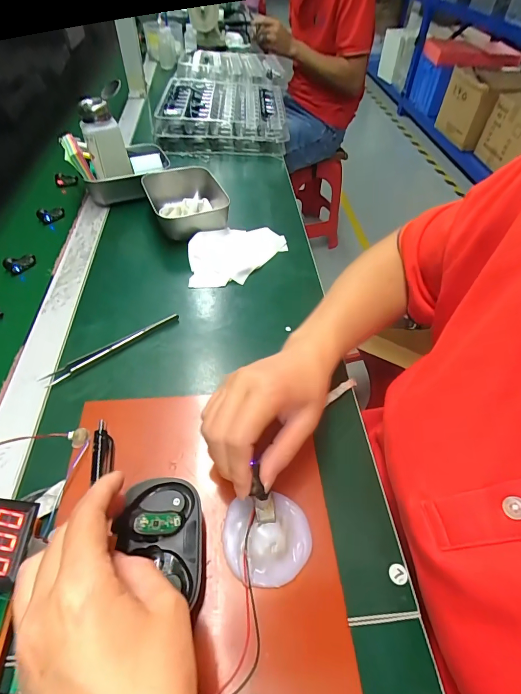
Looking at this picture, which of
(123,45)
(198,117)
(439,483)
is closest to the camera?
(439,483)

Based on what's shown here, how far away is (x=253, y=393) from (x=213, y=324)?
0.184 m

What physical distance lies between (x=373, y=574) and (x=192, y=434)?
17.5 cm

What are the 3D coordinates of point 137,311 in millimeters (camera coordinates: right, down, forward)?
(-144, -42, 434)

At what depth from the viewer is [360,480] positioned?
12.37 inches

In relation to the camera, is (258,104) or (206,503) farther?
(258,104)

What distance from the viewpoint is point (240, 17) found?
0.850m

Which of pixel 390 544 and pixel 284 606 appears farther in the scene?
pixel 390 544

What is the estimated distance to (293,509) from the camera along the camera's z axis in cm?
27.9

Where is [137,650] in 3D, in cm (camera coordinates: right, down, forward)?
(-5.0, 12.4, 15.1)

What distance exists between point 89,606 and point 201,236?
1.388ft

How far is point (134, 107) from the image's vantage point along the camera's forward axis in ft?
2.321

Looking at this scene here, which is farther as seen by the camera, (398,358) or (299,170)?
(299,170)

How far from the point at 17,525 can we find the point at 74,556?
92 mm

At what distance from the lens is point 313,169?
56.92 inches

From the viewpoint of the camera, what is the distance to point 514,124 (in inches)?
85.67

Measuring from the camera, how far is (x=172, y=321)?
16.24 inches

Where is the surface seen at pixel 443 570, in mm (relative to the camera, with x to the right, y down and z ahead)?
(106, 129, 213)

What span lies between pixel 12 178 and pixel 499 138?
261.3 cm

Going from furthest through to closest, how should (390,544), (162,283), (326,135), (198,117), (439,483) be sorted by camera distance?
(326,135) > (198,117) > (162,283) > (390,544) > (439,483)

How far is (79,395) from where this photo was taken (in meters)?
0.349

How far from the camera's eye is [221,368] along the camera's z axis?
0.381 m

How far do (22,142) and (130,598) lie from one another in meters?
1.027
